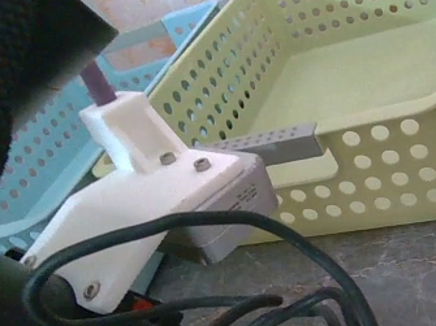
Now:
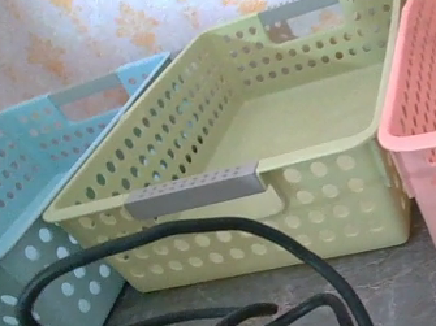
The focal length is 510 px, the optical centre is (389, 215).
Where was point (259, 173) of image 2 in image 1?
[318, 135]
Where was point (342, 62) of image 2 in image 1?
[397, 16]
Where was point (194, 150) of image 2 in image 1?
[241, 105]
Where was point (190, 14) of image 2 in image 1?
out of view
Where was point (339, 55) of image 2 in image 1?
[393, 8]
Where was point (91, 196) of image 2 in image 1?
hidden
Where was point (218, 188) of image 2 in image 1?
[272, 150]
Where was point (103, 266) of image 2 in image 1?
hidden
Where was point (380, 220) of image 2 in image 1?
out of view
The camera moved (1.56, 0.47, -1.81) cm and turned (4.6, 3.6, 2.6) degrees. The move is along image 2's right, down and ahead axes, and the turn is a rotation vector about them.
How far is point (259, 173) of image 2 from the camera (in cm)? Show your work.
Match in image 1: (318, 135)
Lens distortion: small
With the camera's turn undone = (318, 135) rotated by (-4.6, -3.6, -2.6) degrees = (283, 180)
Shift in x = 283 - 259 = 24 px
Pixels from centre = 283 - 389 = -106 px
Depth = (focal length · move right - pixels from centre · move ahead) / shift = (510 · 1.56 - (-106) · (-1.81)) / 24 = (795.6 - 191.86) / 24 = 603.74 / 24 = 25.2 cm
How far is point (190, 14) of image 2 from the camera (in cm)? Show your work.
Match in image 1: out of view, so can't triangulate
Estimated depth ≈ 52.9 cm
